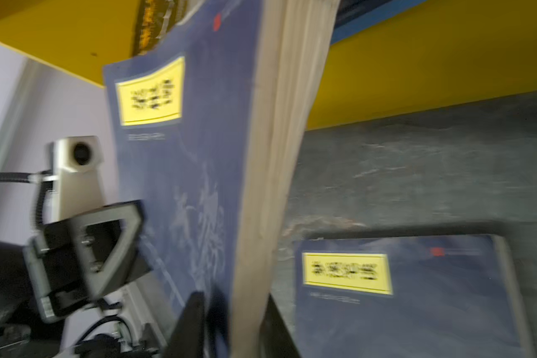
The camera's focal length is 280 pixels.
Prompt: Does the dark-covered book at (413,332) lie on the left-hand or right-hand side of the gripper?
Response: right

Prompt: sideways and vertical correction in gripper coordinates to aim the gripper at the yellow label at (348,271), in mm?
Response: 120 millimeters right / 140 millimeters down

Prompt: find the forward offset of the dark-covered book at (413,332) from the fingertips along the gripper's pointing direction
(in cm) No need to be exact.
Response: 7 centimeters

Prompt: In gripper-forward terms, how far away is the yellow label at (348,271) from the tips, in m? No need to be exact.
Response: 0.13 meters

